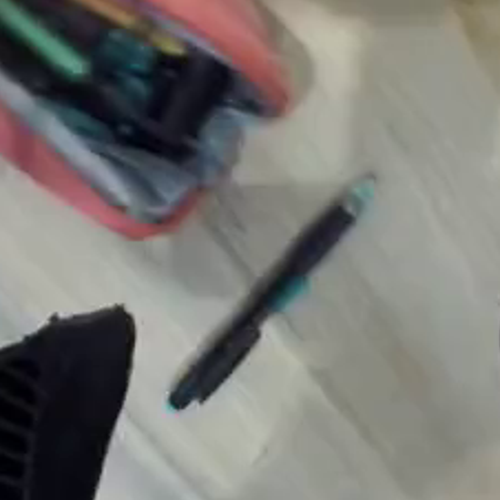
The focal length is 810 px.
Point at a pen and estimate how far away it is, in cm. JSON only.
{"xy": [282, 284], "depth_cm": 36.2}
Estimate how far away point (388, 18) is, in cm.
32.5
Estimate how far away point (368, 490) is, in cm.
41.3
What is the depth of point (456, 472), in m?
0.408
